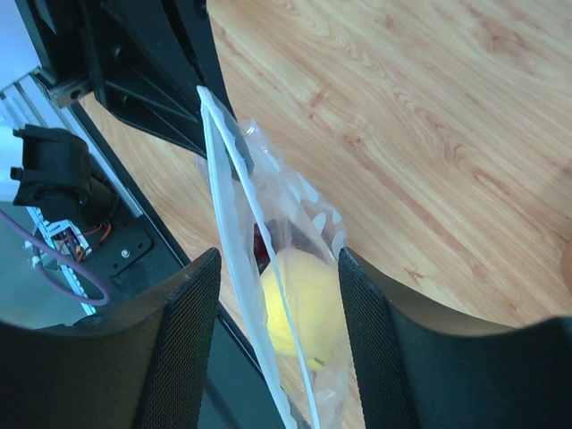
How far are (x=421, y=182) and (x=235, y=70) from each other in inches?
12.97

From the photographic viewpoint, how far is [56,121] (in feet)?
1.79

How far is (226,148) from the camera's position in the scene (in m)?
0.16

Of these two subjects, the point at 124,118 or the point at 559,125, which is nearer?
the point at 124,118

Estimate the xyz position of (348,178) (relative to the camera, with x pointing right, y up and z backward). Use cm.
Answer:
(8.8, 4.6, -46.3)

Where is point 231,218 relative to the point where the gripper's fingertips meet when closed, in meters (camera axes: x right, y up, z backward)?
(-0.022, 0.018, -0.012)

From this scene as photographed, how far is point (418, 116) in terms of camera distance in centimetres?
48.3

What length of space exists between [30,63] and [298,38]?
0.45 m

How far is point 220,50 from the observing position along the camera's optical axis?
563mm

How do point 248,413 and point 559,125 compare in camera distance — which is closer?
point 248,413

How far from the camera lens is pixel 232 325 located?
416 millimetres

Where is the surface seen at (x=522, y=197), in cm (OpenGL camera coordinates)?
(30.1, 2.0, -42.9)

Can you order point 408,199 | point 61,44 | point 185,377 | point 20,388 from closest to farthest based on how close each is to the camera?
point 20,388
point 185,377
point 61,44
point 408,199

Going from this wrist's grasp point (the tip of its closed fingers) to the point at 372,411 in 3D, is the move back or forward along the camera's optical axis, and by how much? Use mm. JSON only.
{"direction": "back", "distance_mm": 51}

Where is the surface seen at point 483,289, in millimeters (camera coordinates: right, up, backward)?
(233, -88, -398)

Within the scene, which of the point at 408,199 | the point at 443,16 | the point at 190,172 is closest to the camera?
the point at 408,199

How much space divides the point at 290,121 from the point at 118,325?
461mm

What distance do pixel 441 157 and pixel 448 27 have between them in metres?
0.23

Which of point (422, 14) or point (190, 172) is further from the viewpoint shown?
point (422, 14)

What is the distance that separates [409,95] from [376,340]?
0.48 metres

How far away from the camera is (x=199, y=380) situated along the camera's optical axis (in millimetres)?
113

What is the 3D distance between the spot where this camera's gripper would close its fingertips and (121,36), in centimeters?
12.1

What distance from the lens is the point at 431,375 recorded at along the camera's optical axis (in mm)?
60

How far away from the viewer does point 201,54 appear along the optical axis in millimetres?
151

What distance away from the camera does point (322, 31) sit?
1.813 ft

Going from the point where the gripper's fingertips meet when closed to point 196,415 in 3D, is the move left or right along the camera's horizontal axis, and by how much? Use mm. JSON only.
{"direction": "left", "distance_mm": 27}

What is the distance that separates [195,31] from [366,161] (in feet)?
1.17
